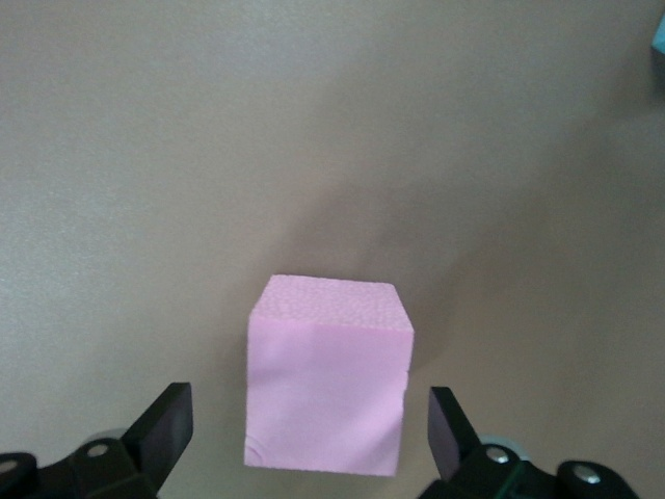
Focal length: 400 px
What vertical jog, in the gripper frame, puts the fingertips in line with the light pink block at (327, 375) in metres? Up by 0.020 metres
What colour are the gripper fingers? The gripper fingers are black.
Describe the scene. A pink foam-like block sits on a plain greyish-beige surface, between two black gripper fingers at the bottom of the view. Soft shadows stretch across the surface behind it. A small part of a blue object shows at the upper right edge.
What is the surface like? It is a plain, smooth, greyish-beige surface.
